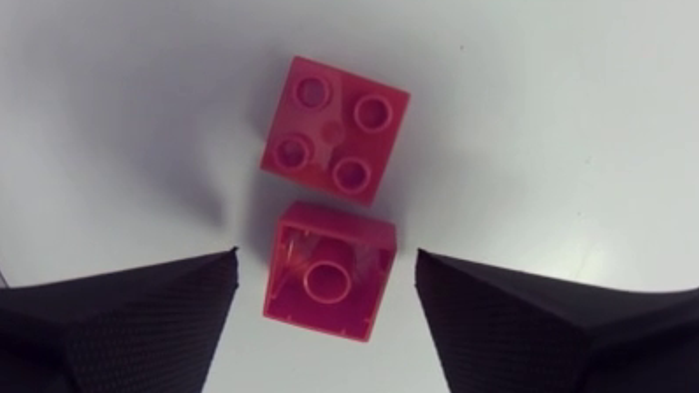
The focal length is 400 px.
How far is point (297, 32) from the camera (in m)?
0.117
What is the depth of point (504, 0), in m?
0.107
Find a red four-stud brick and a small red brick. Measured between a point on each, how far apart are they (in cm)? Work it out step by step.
Red four-stud brick: at (334, 127), depth ≈ 10.1 cm
Small red brick: at (332, 269), depth ≈ 11.0 cm
Gap in the image plane ≈ 3.9 cm
Depth gap = 11.0 - 10.1 = 0.9 cm
Total distance = sqrt(gap in the image plane^2 + depth gap^2) = sqrt(3.9^2 + 0.9^2) = 4.0 cm
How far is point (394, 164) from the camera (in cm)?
11.9
